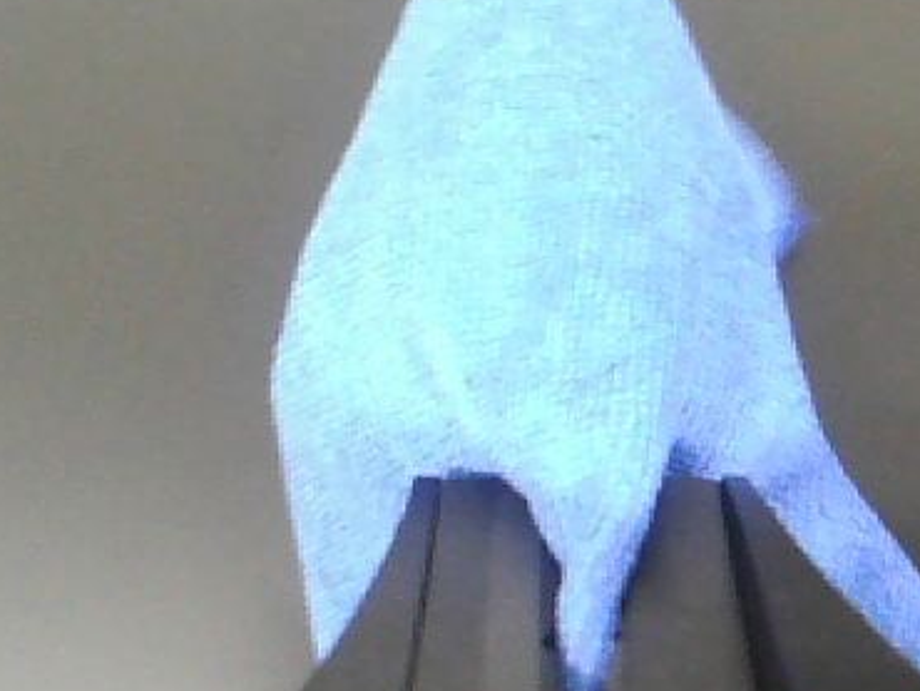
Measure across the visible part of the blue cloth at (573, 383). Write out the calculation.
Physical size ≈ 6.0 cm
Edge pixels: (291, 512), (780, 290)
Size in pixels = √((780 - 291)² + (512 - 290)²) = 537 px
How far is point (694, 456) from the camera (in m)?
0.11
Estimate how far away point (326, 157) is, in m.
0.20
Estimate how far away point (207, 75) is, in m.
0.21
